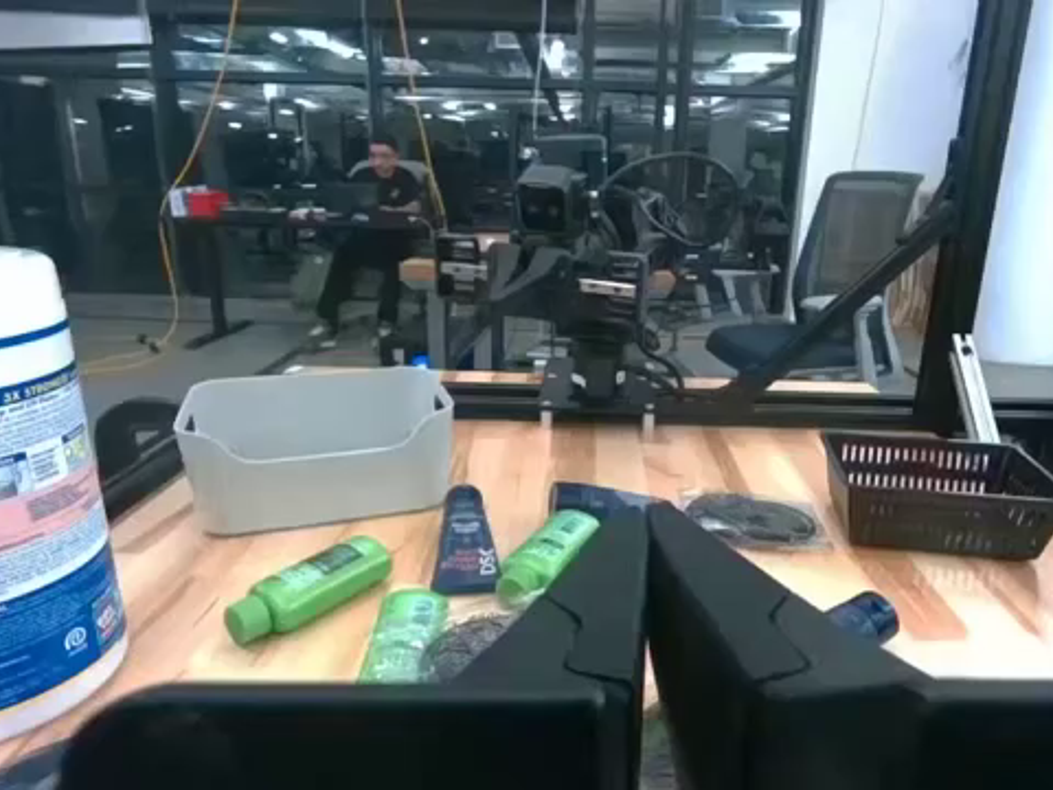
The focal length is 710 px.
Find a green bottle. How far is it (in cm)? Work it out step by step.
Position in the image: (303, 591)
Edge pixels: (229, 629), (386, 550)
Size in the image = √((386 − 229)² + (629 − 550)²) = 176 px
Actual size ≈ 9.8 cm
Depth = focal length × actual size / size in the image = 710 × 9.8 / 176 = 39.5 cm
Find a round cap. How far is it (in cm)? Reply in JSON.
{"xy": [244, 615], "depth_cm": 38.7}
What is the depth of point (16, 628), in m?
0.312
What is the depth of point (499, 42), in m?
3.471
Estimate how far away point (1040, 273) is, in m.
3.359
